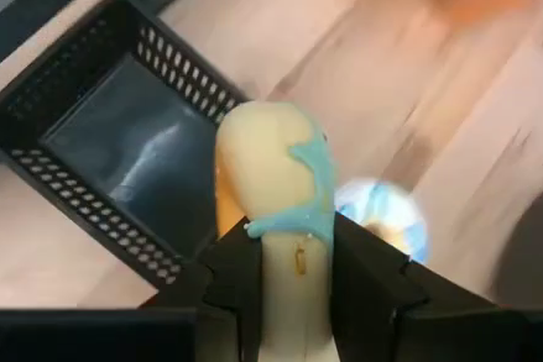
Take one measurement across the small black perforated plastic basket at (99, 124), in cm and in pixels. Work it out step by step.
True size ≈ 11.1 cm
Opposite edges: (66, 213), (196, 52)
Size in pixels = √((196 − 66)² + (213 − 52)²) = 207 px
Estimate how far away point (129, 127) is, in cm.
26.2
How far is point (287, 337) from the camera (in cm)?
8.7
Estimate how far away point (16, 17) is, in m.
0.575
